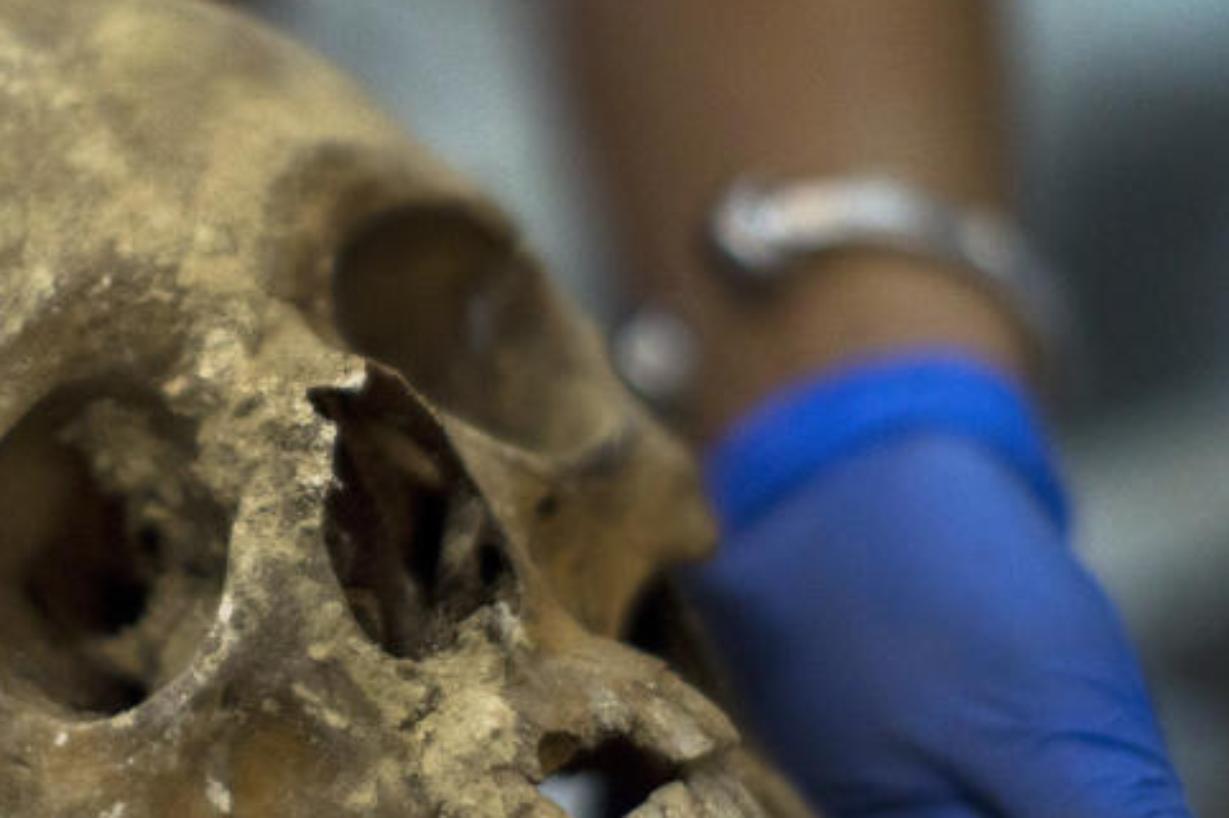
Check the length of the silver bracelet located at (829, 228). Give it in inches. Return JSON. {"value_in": 2.8}
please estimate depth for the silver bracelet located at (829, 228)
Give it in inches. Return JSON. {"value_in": 18.8}
